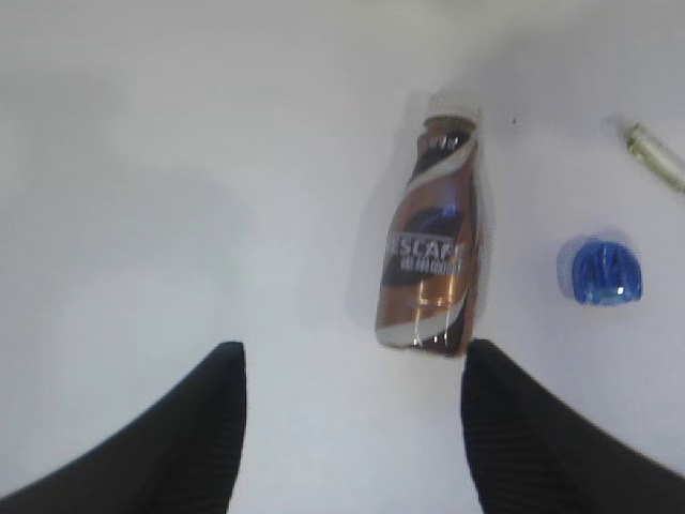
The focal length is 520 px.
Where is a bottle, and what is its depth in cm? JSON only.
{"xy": [429, 283], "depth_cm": 29.4}
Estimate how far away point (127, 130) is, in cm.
38.9
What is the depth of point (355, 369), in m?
0.36
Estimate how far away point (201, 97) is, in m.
0.38
